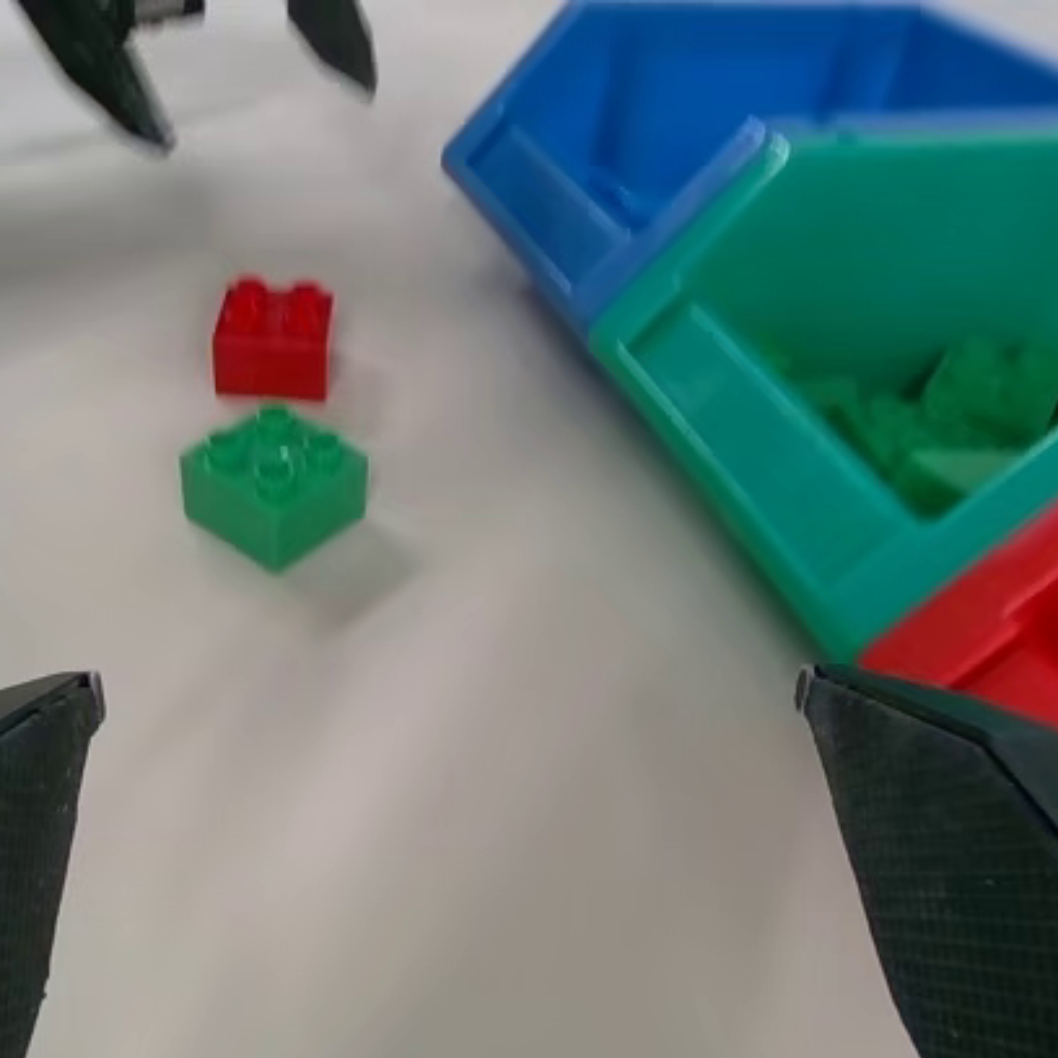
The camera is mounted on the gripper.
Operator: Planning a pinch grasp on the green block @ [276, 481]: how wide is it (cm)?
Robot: approximately 4.1 cm
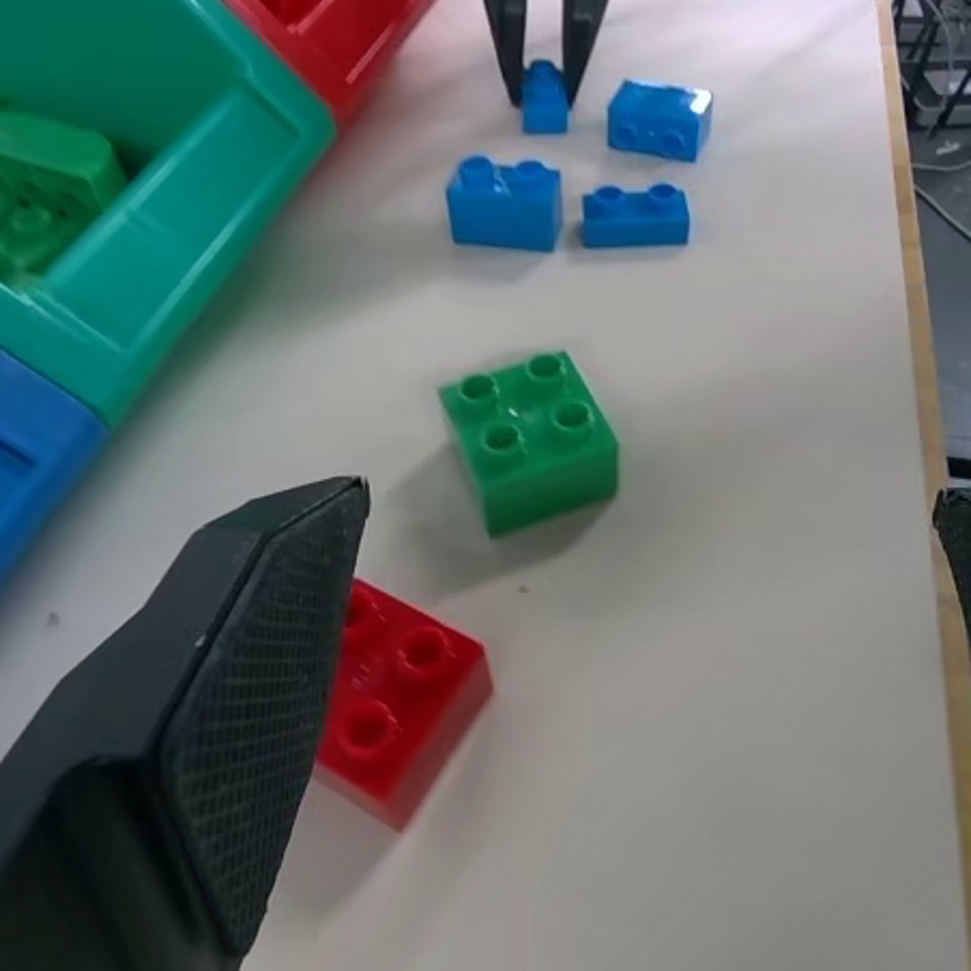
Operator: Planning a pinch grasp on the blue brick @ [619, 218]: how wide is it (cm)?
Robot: approximately 1.7 cm
